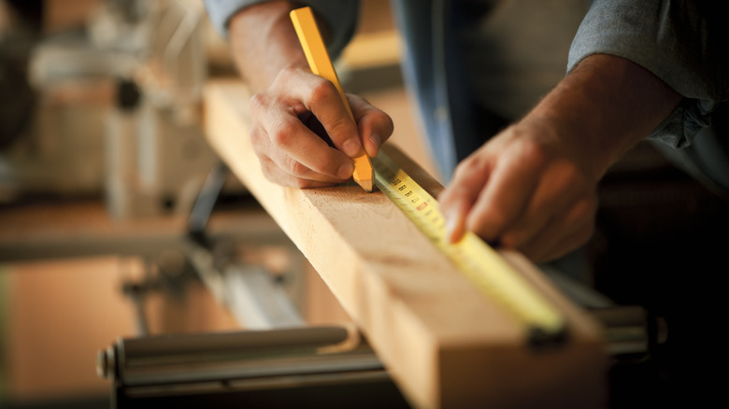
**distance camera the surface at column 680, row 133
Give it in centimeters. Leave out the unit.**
75.8

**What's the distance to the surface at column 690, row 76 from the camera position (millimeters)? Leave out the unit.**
711

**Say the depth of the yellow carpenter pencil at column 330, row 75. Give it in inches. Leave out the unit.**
31.1

